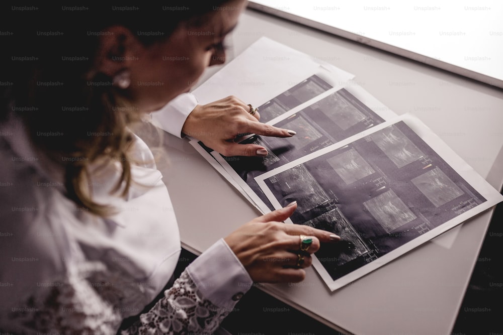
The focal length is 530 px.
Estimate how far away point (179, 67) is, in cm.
66.7
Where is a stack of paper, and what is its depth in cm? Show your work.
Pixel: (343, 160)
Opposite edges: (215, 75), (444, 231)
Size in the image = √((444 - 215)² + (231 - 75)²) = 277 px
Physical size ≈ 43.1 cm
Depth = focal length × physical size / size in the image = 530 × 43.1 / 277 = 82.5 cm
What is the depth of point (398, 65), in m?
0.97
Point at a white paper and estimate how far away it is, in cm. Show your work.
Pixel: (263, 74)
Opposite edges: (192, 92), (353, 76)
Size in the image = √((353 - 192)² + (92 - 76)²) = 162 px
Physical size ≈ 29.5 cm
Depth = focal length × physical size / size in the image = 530 × 29.5 / 162 = 96.5 cm
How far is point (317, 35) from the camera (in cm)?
103.3
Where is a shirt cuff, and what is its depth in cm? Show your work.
Pixel: (220, 275)
Opposite edges: (204, 251), (237, 302)
Size in the image = √((237 - 204)² + (302 - 251)²) = 61 px
Physical size ≈ 8.2 cm
Depth = focal length × physical size / size in the image = 530 × 8.2 / 61 = 71.2 cm
